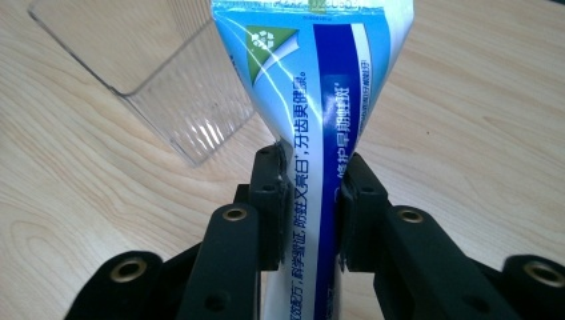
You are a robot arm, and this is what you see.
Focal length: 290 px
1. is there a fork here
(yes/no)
no
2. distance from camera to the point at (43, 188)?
about 24 centimeters
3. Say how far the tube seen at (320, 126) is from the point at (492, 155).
about 22 centimeters
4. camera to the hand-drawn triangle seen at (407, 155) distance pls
I can't see the hand-drawn triangle here.
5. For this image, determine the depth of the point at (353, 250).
about 8 centimeters
